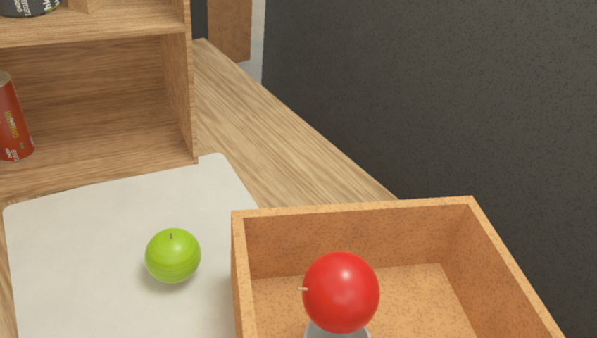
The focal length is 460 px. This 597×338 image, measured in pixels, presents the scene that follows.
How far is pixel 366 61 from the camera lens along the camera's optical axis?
37.77 inches

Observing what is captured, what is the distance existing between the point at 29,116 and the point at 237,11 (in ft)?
6.55

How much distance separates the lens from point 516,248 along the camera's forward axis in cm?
81.7

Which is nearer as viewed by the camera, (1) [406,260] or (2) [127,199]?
(1) [406,260]

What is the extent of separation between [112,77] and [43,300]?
42.9cm

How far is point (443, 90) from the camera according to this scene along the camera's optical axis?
82.8 centimetres

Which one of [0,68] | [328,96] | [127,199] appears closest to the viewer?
[127,199]

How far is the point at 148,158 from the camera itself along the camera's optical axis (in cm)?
74.0

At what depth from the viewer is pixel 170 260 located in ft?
1.76

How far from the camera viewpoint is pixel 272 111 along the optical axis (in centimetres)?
89.4

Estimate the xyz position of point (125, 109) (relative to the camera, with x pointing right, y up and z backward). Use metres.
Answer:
(-0.313, 0.108, -0.834)

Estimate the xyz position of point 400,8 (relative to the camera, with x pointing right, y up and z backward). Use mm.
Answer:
(188, 293, -843)

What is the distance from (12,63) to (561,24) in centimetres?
83.1

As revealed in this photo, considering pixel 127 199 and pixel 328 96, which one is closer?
pixel 127 199

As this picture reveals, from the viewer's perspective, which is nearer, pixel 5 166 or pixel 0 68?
pixel 5 166

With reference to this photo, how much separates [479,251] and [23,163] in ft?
2.17

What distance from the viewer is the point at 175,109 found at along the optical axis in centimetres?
81.1

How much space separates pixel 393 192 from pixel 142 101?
56.2 cm

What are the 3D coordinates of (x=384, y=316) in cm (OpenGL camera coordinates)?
(10.6, -18.2, -56.7)

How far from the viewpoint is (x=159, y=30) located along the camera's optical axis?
587mm

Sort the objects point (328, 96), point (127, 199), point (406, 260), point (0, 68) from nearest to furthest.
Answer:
point (406, 260), point (127, 199), point (0, 68), point (328, 96)

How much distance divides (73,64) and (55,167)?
19.5 centimetres

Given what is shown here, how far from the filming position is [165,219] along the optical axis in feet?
2.15
